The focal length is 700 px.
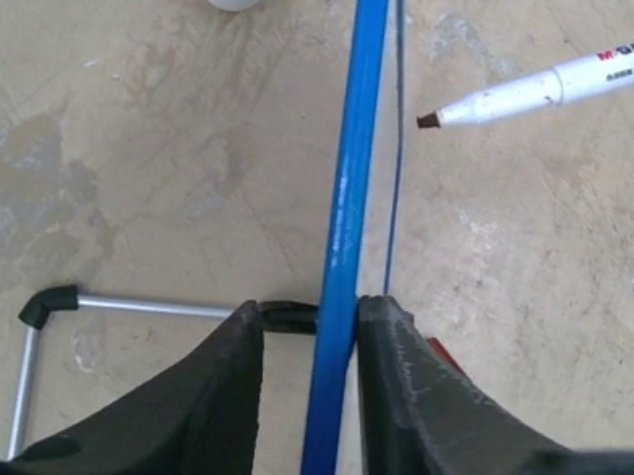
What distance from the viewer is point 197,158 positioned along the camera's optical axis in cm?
32.9

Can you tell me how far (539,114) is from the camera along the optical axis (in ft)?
1.221

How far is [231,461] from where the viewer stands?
96 mm

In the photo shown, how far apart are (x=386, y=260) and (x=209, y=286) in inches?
3.40

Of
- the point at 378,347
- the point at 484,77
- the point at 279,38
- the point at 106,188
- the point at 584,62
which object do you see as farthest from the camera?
the point at 484,77

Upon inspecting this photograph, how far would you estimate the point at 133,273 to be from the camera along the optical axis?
1.042ft

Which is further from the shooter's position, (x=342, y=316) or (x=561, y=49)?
(x=561, y=49)

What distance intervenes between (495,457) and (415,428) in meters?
0.012

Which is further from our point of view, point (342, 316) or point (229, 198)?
point (229, 198)

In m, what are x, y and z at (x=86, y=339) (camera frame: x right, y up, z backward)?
(-0.099, -0.044, -0.311)

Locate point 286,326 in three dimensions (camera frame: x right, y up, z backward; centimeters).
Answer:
(-1.4, -4.1, -32.9)

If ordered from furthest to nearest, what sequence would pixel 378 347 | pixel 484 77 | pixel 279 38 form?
pixel 484 77 > pixel 279 38 > pixel 378 347

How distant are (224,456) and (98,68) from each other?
0.888 ft

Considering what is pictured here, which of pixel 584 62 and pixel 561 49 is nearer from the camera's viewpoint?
pixel 584 62

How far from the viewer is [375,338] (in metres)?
0.120

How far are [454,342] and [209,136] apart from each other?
15.7 cm

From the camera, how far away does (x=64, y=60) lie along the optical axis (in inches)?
12.60

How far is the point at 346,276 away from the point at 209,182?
8.26 inches

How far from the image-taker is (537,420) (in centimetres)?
35.4

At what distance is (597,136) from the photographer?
1.244ft

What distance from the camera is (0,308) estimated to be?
0.305 m

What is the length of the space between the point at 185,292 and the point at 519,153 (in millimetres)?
188

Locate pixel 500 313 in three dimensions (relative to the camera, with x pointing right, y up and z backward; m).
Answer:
(0.094, -0.039, -0.355)
